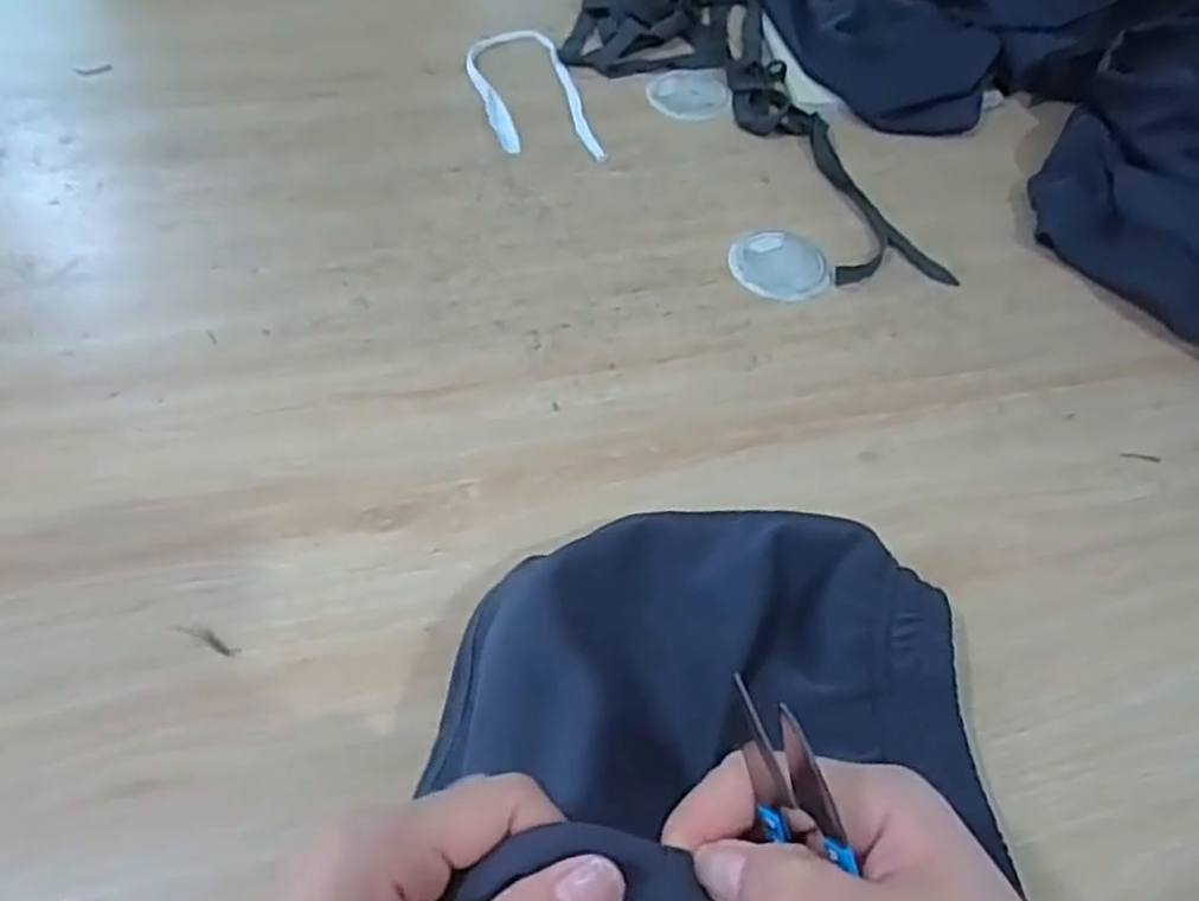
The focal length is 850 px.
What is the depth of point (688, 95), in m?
0.672
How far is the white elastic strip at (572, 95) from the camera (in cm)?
65.5
